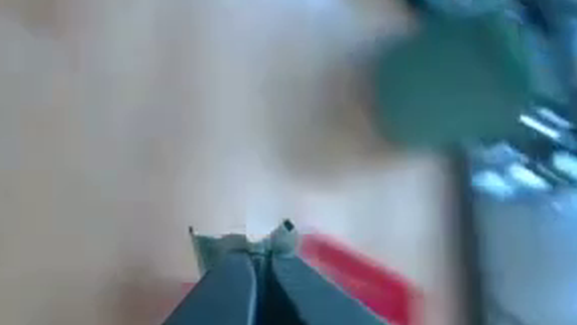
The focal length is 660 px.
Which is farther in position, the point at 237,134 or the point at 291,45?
the point at 291,45

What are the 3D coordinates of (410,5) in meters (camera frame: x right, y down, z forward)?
(0.109, -0.144, 0.622)

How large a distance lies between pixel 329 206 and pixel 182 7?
5.89 inches

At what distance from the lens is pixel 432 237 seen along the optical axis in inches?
20.59

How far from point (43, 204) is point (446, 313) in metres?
0.359

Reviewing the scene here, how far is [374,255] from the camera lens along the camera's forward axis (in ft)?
1.427

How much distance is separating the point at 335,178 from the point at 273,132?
65 mm

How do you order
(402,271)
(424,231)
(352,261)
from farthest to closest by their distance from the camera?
(424,231) > (402,271) > (352,261)

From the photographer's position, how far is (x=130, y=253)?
25.8cm

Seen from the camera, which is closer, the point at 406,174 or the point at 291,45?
the point at 291,45

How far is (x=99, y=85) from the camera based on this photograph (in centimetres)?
26.7

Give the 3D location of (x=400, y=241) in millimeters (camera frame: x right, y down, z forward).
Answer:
(77, 55, 473)

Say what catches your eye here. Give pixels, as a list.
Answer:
- small pale crinkly wrapped packet (247, 241)

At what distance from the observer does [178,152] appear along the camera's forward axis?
0.298 metres

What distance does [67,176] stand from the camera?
0.791 feet

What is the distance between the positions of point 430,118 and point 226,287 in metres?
0.416

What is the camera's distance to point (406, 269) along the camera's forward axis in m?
0.470

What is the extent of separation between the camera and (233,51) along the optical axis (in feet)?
1.167
